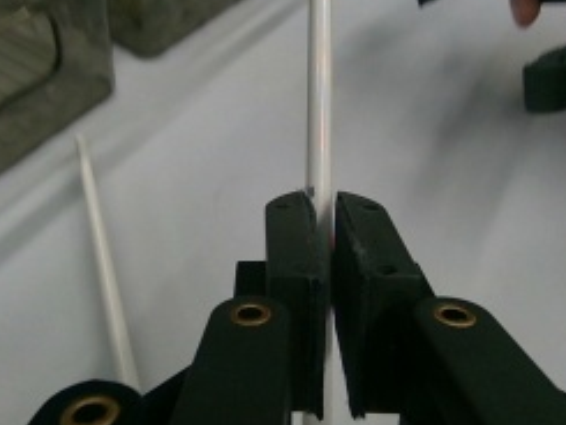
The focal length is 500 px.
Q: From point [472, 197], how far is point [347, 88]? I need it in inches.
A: around 3.5 in
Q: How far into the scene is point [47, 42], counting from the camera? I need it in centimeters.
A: around 18.5 cm
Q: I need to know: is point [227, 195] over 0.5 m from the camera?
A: nope
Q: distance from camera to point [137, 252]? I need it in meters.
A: around 0.190 m
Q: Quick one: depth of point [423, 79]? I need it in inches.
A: around 11.6 in
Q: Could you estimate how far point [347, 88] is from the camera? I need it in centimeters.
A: around 27.7 cm
